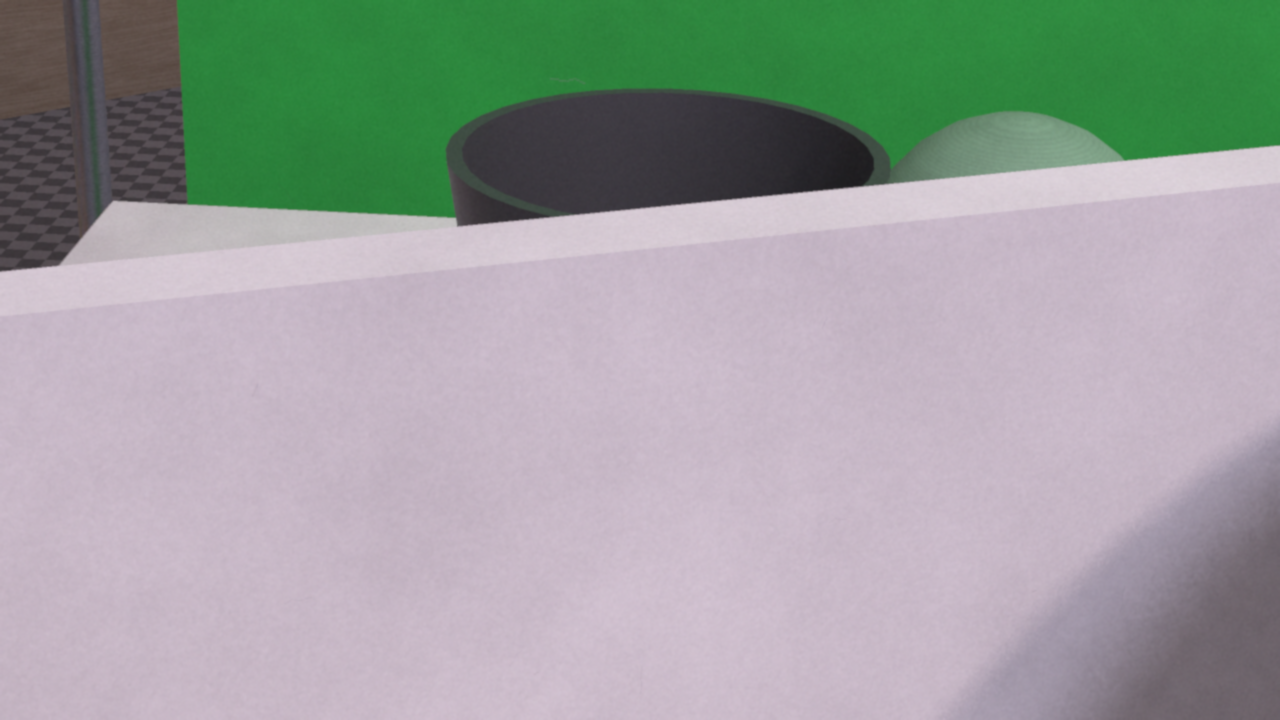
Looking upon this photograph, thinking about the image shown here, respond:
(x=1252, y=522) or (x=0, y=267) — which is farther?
(x=0, y=267)

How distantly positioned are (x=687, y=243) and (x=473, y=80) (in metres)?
0.475

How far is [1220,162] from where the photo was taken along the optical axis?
309mm

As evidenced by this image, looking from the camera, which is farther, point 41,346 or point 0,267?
point 0,267

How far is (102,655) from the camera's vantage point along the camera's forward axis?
269 mm

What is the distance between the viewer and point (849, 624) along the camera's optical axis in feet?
1.002

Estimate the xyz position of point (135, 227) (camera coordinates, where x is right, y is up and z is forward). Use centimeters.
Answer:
(-13.3, 3.5, 61.7)

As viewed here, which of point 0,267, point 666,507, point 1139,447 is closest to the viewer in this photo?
point 666,507

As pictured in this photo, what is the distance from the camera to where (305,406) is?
0.873 feet

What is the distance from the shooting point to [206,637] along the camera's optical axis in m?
0.273

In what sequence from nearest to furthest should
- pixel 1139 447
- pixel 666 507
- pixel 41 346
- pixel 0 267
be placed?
pixel 41 346 < pixel 666 507 < pixel 1139 447 < pixel 0 267

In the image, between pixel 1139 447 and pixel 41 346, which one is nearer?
pixel 41 346

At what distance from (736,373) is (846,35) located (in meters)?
0.457

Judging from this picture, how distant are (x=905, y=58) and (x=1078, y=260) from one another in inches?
17.35

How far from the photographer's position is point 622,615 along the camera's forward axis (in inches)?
11.51

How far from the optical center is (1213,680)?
0.332m

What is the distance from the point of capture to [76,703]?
0.888 feet

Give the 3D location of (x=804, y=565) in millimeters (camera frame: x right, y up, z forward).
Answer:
(21, -26, 299)

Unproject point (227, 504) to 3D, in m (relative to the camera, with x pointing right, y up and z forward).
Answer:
(-0.047, -0.017, 0.267)

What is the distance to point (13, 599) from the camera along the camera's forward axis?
0.263m

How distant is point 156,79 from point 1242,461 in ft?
11.077

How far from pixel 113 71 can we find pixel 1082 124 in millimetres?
2954

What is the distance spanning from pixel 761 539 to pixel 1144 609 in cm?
6.2
